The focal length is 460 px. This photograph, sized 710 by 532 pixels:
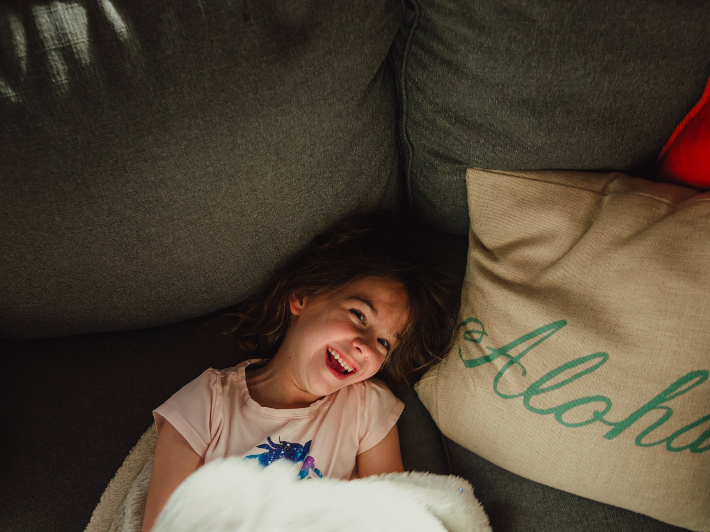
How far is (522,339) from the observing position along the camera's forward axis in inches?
30.1

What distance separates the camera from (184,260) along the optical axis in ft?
2.68

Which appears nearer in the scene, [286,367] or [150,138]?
[150,138]

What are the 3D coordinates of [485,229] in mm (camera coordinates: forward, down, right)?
(855, -68, 243)

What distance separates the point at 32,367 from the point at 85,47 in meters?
0.62

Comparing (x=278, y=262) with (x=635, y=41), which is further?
(x=278, y=262)

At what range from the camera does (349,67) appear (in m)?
0.75

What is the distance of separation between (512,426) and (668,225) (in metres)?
0.40

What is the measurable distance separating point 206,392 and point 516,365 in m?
0.57

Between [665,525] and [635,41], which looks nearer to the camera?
[635,41]

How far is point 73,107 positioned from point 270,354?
0.61 meters

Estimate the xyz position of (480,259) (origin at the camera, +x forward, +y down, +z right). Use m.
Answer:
(0.86, -0.01, 0.24)

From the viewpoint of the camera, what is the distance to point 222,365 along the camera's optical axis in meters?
0.99

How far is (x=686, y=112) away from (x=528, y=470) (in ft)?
2.17

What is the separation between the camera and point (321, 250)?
89 centimetres

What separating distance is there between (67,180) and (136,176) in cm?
9

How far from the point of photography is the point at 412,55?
0.83 m

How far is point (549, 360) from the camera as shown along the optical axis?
0.74m

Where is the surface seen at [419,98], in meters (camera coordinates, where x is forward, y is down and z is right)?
(0.86, -0.31, 0.12)

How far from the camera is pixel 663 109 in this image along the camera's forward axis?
0.75 metres

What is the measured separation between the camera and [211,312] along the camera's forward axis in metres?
0.99
